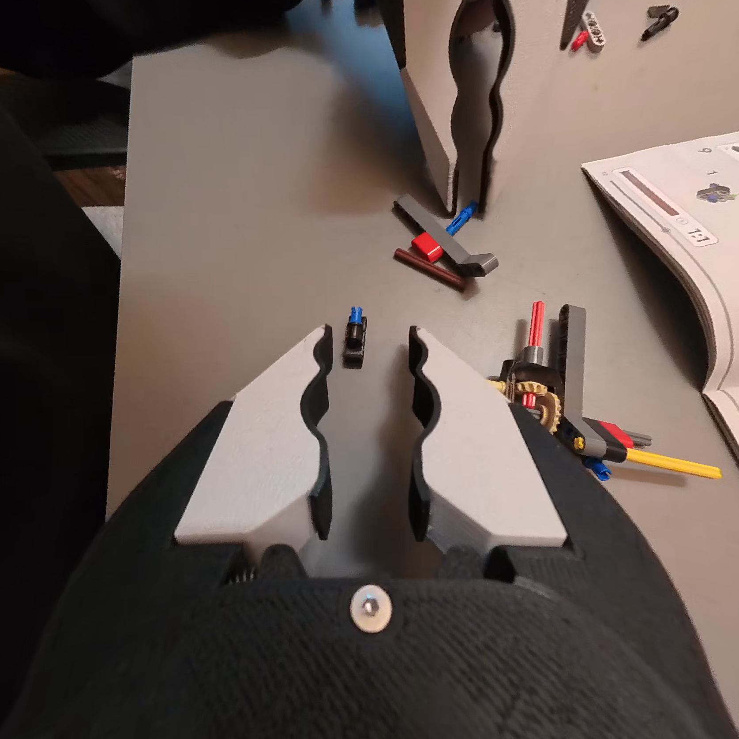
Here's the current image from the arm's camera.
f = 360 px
Which of point [11, 427] and point [564, 189] is at the front, depth-wise? point [11, 427]
What's the z-distance of point [618, 83] from the camera? A rough figure will do. approximately 20 centimetres
the depth at point [371, 410]? A rough figure will do. approximately 16 centimetres
